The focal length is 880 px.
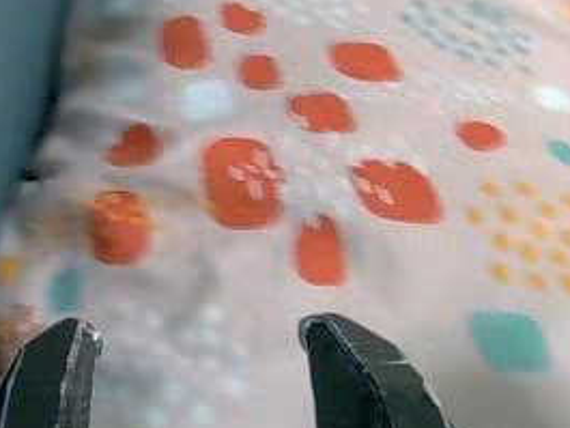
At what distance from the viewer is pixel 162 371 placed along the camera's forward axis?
307mm

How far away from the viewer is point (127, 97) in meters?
0.389

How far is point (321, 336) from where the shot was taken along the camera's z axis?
0.358 ft

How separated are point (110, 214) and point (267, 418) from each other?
0.335 ft

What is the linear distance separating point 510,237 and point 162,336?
0.455ft

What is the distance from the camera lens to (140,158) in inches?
14.13

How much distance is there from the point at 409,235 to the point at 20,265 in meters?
0.154

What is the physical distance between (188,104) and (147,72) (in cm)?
3.2

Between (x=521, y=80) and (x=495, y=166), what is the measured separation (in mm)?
66

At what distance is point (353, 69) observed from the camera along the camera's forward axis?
40.5cm

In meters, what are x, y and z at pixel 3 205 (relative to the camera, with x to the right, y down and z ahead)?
(-0.124, -0.004, 0.375)

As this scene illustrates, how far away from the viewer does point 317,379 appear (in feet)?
0.358

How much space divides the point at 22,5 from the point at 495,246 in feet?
0.774

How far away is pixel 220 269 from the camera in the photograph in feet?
1.090

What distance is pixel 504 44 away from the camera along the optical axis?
43.9cm

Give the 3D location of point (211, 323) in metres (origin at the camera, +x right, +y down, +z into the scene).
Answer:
(-0.027, 0.040, 0.319)

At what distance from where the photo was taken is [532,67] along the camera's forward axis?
17.00 inches

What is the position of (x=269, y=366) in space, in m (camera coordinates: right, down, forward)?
(-0.006, 0.053, 0.312)
